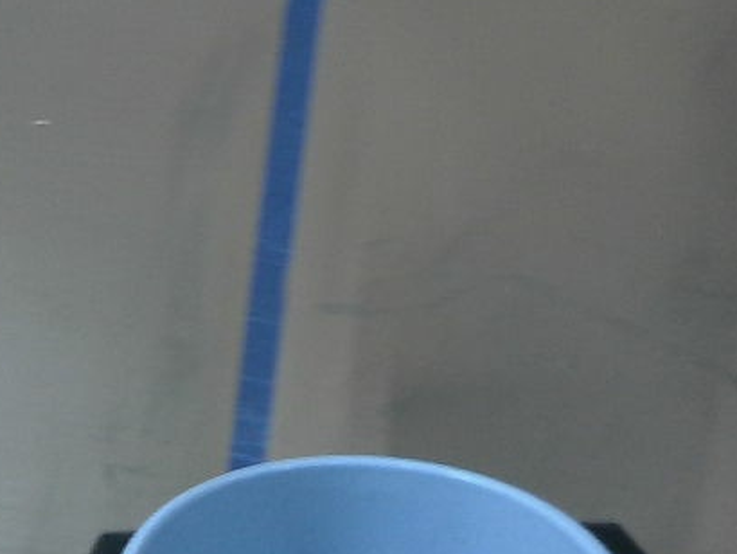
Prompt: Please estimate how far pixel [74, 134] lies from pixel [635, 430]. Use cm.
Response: 17.0cm

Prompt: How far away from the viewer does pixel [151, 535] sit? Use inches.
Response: 5.7in

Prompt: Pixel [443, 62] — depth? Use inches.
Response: 8.8in

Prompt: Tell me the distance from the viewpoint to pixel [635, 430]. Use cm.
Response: 23.2cm

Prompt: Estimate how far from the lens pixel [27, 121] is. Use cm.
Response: 21.5cm

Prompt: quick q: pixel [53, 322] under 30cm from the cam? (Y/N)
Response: Y

